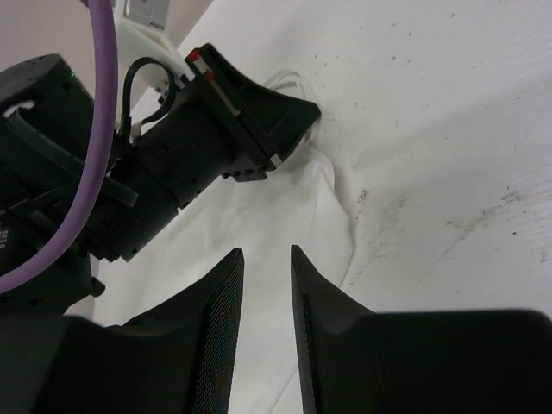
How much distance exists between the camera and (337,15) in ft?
1.045

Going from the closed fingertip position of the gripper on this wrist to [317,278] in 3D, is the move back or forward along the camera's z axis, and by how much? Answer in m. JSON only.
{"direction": "back", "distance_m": 0.043}

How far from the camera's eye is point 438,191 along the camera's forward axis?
0.705 feet

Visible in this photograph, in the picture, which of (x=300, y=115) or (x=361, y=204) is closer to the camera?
(x=361, y=204)

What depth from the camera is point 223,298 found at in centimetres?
9.6

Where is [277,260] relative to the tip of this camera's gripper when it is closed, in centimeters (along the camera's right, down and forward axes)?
(0.5, 2.8, 16.8)

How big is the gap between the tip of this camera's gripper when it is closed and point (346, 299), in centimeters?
6.5

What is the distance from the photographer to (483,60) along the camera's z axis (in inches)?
8.20

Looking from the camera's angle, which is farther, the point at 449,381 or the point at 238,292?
the point at 238,292

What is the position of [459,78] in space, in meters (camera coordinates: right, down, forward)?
(0.118, -0.085, 0.218)

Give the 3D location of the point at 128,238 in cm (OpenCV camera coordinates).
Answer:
(-9.2, 1.8, 20.9)

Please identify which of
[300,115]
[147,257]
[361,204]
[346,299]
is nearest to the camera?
[346,299]

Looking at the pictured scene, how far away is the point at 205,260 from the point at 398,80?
28.8 cm

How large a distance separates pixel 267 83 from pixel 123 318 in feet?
1.544

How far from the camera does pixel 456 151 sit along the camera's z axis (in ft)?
0.691

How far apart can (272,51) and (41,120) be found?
296mm

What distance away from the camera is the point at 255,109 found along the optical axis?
262 millimetres

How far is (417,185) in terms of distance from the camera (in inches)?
8.90

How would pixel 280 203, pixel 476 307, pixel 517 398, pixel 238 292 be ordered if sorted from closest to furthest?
1. pixel 517 398
2. pixel 238 292
3. pixel 476 307
4. pixel 280 203

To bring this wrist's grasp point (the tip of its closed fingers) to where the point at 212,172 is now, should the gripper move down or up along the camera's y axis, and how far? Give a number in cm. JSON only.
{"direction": "up", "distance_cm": 4.5}

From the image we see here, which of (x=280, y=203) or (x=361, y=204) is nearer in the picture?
(x=361, y=204)

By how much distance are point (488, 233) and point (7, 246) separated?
26.4 cm

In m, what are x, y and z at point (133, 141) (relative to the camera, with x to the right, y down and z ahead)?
(-0.093, -0.044, 0.218)

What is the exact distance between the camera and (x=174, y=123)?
22.2cm

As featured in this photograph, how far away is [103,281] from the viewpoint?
0.727m

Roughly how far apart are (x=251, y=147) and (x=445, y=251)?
5.53 inches

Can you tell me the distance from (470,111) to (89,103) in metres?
0.219
